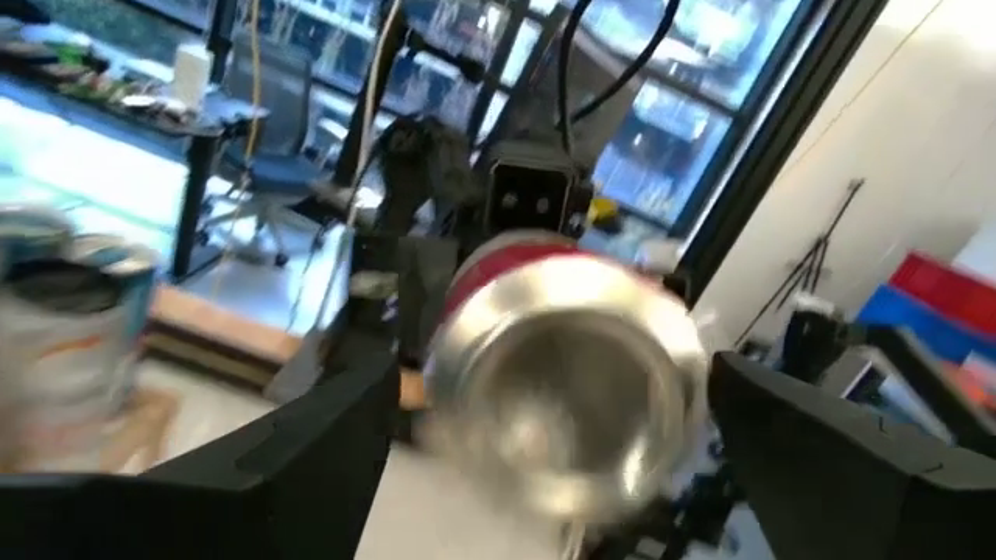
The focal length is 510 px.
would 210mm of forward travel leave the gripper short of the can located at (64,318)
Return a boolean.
false

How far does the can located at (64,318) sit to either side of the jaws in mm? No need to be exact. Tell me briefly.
For the can located at (64,318): 232mm to the left.

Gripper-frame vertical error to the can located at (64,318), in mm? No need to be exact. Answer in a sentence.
The TCP, moving up or down in the tool frame to center on the can located at (64,318), needs to go 46mm down.

